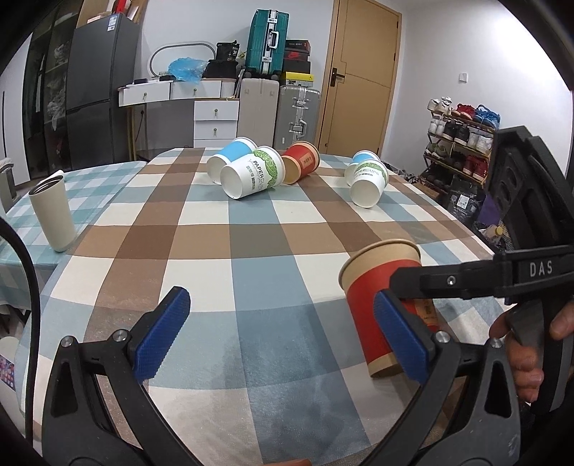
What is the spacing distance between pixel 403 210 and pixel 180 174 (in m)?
0.441

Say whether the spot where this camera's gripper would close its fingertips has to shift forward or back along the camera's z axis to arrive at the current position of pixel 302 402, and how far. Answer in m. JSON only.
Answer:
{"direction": "back", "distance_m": 0.024}

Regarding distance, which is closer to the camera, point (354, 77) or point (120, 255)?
point (120, 255)

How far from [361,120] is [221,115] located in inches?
65.55

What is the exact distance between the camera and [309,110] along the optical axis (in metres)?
1.628

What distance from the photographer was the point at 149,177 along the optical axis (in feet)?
1.214

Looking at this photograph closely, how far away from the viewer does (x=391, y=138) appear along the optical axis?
2.406 metres

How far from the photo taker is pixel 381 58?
188.6 cm

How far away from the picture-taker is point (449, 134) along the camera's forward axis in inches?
51.40

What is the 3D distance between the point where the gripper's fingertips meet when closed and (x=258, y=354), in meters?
0.058

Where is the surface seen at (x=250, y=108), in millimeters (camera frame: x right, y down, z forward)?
(-248, -906, 1533)

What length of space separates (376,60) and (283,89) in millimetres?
1462

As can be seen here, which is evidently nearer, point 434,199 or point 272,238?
point 272,238

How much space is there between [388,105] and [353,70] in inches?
25.73

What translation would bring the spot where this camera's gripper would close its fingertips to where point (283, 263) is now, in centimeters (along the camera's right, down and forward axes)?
(0.1, 0.4, 9.2)

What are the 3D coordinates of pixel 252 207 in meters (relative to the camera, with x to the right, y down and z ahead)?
(-0.042, -0.026, 0.314)

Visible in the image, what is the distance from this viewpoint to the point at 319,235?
0.893ft

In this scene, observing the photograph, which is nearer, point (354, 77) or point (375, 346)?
point (375, 346)

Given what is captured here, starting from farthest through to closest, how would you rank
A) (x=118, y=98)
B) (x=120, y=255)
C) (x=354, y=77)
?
(x=354, y=77), (x=118, y=98), (x=120, y=255)

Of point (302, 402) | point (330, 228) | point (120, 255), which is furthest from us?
point (330, 228)

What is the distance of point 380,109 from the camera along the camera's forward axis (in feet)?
7.390

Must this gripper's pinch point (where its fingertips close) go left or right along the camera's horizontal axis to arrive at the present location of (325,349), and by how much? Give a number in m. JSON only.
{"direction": "right", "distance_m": 0.033}

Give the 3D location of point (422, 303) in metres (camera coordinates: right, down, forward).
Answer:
(0.089, 0.049, 0.112)

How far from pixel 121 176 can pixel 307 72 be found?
170.8cm

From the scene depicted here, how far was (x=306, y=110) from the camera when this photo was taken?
1620 mm

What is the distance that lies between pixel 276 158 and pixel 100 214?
289mm

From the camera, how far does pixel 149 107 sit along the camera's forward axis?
1595 mm
